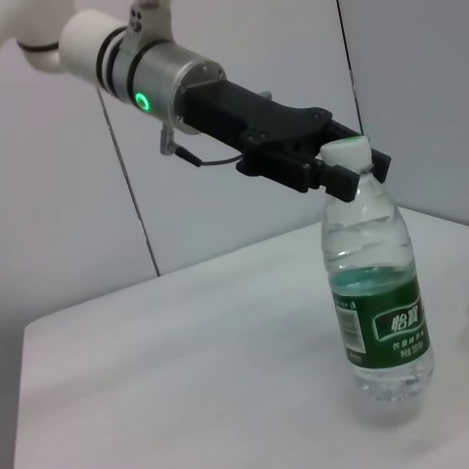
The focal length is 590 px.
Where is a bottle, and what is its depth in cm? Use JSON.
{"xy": [366, 241], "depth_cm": 39.3}
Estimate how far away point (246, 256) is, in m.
0.921
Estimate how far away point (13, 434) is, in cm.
87.1
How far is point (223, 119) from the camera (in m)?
0.412
